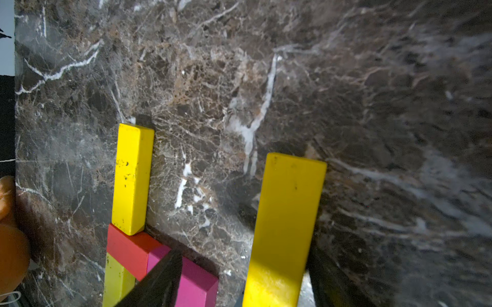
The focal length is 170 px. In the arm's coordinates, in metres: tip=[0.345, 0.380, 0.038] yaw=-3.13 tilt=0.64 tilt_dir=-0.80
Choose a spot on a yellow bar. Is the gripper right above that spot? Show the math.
Yellow bar: pixel (294, 176)
Going straight down, the gripper lands at: (248, 251)
Error right in the image ≈ 0.025 m
Error up in the image ≈ 0.042 m
Image right, in the arm's axes = (cos(yaw), sin(yaw)) = (cos(-3.13), sin(-3.13)) = (-1.000, -0.012)
Image up, in the arm's axes = (-sin(yaw), cos(yaw)) = (0.012, -1.000)
Move = error right × image right + error up × image up = 0.025 × (-1.000, -0.012) + 0.042 × (0.012, -1.000) = (-0.024, -0.042) m
Goal = tip + move = (0.345, 0.380) + (-0.024, -0.042) = (0.321, 0.338) m
Distance to move = √((-0.024)² + (-0.042)²) = 0.048 m
Lined up (within 0.02 m)? 0.048 ≥ 0.02, so no
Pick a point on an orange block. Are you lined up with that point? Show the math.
Orange block: pixel (130, 248)
Going straight down, the gripper lands at: (248, 251)
Error right in the image ≈ -0.114 m
Error up in the image ≈ -0.026 m
Image right, in the arm's axes = (cos(yaw), sin(yaw)) = (cos(-3.13), sin(-3.13)) = (-1.000, -0.012)
Image up, in the arm's axes = (-sin(yaw), cos(yaw)) = (0.012, -1.000)
Move = error right × image right + error up × image up = -0.114 × (-1.000, -0.012) + (-0.026) × (0.012, -1.000) = (0.114, 0.027) m
Goal = tip + move = (0.345, 0.380) + (0.114, 0.027) = (0.459, 0.407) m
Distance to move = √(0.114² + 0.027²) = 0.117 m
Lined up (within 0.02 m)? 0.117 ≥ 0.02, so no
